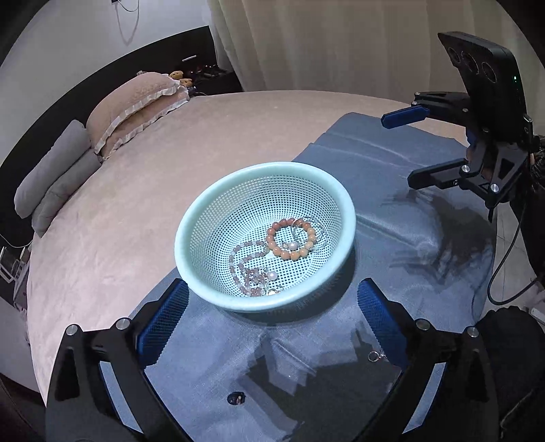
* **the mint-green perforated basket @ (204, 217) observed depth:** 274 millimetres
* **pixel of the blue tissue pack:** not in this picture
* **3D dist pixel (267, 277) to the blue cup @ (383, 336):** not in the image
